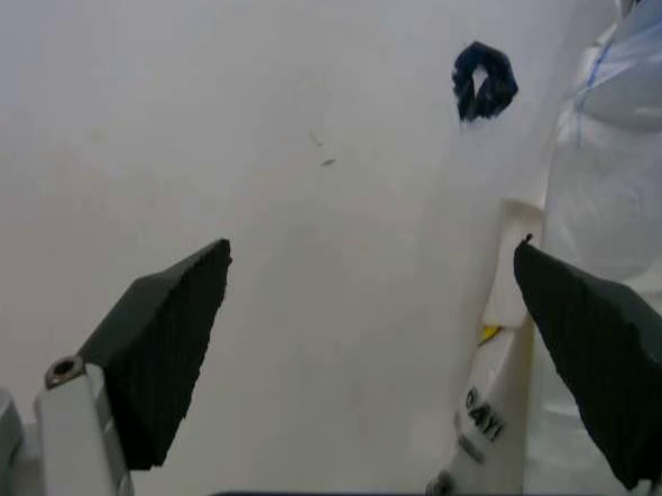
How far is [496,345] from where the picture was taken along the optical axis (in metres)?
0.303

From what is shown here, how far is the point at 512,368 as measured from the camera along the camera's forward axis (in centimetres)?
29.3

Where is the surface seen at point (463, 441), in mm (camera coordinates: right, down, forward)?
(117, 127, 311)

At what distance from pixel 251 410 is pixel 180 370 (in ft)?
0.961

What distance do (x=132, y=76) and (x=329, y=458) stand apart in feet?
1.085

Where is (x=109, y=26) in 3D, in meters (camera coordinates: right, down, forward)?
(-0.188, -0.141, 0.314)

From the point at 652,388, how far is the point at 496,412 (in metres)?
0.251

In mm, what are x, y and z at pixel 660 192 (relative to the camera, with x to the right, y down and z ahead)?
(242, -31, 257)

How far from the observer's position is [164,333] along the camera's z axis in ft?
0.288

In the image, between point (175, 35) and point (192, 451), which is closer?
point (175, 35)

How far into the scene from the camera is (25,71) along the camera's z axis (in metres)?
0.316

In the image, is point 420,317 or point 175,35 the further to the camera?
point 420,317

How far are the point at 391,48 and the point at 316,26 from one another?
0.068 m

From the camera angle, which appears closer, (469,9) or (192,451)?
(469,9)

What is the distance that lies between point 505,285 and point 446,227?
0.228 ft

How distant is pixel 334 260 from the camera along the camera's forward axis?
0.350 metres

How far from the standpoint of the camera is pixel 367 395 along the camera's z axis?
1.214 ft

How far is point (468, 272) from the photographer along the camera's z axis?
1.161 feet

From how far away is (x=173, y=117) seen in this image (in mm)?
326

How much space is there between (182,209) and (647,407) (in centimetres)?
33.7

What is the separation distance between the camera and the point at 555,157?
313 mm
